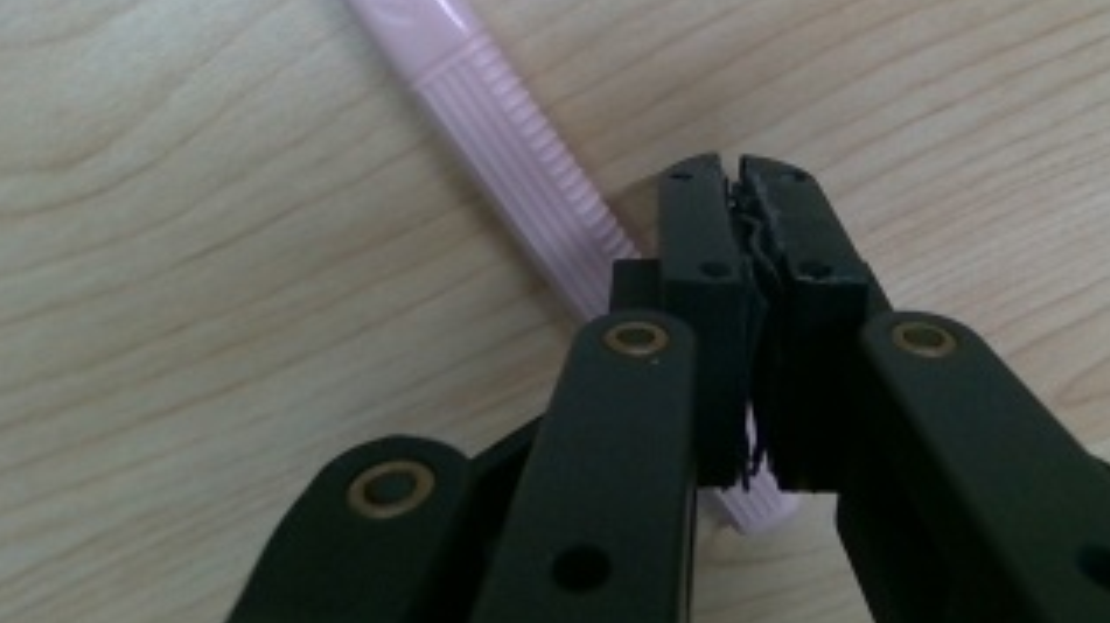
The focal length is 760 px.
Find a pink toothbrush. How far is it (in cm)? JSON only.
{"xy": [439, 50], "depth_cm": 9.6}
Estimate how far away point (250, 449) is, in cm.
10.6
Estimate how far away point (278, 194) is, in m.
0.100
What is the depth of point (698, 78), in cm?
10.7
